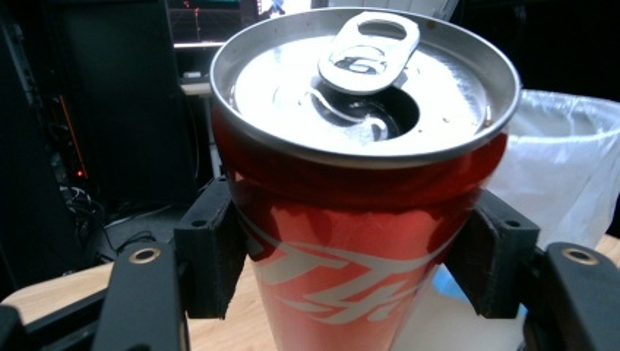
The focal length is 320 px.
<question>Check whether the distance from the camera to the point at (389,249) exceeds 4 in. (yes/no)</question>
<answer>No</answer>
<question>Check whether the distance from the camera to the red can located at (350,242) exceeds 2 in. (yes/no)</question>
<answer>Yes</answer>
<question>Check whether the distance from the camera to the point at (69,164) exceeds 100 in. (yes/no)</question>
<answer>No</answer>
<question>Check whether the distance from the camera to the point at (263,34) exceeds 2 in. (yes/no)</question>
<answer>Yes</answer>
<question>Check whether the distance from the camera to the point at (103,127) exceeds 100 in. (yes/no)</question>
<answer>No</answer>
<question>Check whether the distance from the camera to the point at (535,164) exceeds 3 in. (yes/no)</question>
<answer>Yes</answer>
